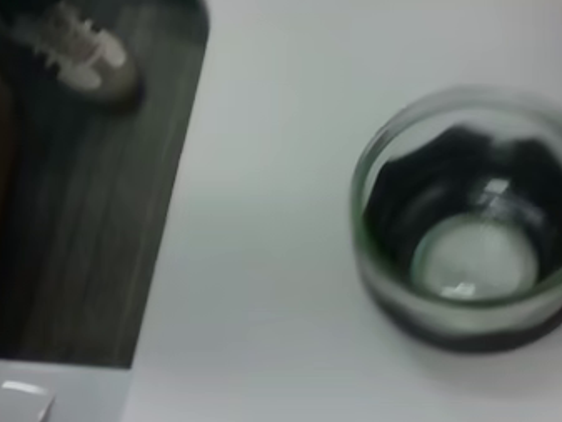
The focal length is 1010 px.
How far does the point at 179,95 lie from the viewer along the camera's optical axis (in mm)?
1428

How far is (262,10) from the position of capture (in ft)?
1.376

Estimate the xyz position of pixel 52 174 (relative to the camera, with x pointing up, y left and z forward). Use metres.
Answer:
(0.051, 0.319, 1.407)

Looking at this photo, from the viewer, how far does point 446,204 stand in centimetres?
34.4

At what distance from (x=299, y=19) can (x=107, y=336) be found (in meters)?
0.913

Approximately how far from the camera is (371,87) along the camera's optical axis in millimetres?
389

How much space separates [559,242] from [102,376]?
0.688 m

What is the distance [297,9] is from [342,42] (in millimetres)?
27

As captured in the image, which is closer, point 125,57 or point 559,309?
point 559,309

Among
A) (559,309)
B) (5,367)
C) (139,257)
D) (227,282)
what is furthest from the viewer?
(139,257)

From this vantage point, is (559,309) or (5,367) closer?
(559,309)

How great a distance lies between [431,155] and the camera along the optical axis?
0.333 meters

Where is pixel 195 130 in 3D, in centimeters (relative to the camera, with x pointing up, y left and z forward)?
(3.2, 3.4, 40.1)

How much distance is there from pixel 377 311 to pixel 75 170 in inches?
43.69

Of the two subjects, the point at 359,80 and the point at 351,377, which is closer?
the point at 351,377

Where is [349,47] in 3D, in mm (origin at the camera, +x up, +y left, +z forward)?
(64, -27, 400)

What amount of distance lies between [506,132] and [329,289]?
0.079m

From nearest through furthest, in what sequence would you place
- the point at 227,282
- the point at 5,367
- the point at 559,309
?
the point at 559,309, the point at 227,282, the point at 5,367

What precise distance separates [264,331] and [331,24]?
134mm

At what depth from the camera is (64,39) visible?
1.383 m

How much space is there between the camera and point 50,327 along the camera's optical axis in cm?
128.8

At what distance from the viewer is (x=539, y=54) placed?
382 millimetres

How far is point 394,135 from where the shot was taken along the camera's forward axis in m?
0.324
